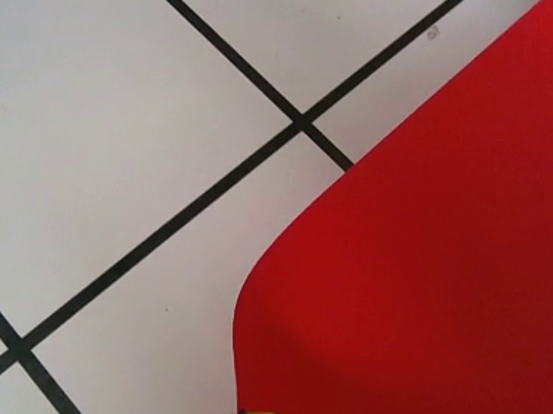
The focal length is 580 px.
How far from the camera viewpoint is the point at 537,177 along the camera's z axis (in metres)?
0.162

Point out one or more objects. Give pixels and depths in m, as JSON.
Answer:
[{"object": "paper", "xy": [492, 261], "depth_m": 0.152}]

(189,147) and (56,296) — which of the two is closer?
(56,296)

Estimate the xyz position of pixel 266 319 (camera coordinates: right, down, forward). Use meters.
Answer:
(-0.002, 0.028, 0.141)

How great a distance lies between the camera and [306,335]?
13.9 cm

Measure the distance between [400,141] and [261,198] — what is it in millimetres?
41

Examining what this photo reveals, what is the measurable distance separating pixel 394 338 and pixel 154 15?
0.120 metres

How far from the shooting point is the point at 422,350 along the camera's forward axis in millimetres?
141

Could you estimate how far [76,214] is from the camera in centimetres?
15.2

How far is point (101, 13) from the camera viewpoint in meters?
0.178

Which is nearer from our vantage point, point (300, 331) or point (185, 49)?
point (300, 331)

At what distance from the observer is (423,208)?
0.155 metres

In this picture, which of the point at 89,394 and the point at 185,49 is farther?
the point at 185,49

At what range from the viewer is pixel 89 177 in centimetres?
15.7

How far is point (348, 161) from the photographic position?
0.170m

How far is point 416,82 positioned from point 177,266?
0.094 meters

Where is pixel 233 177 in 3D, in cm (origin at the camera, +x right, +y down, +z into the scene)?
(-1.2, -0.8, 16.3)

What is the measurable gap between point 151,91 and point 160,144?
0.058ft
